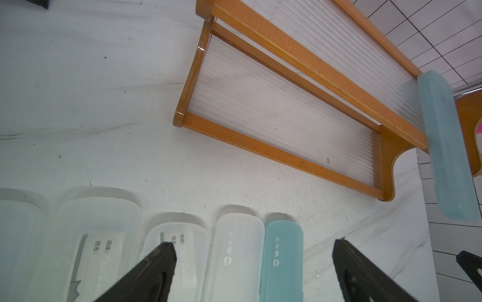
Along the tool axis, the teal case located at (282, 268) sits beyond the tool tip by 0.094 m.
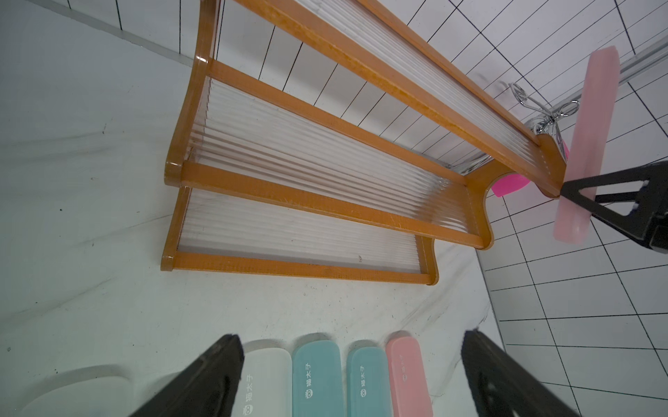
Along the tool axis, the teal case located at (316, 358) sits beyond the tool tip by 0.153 m.
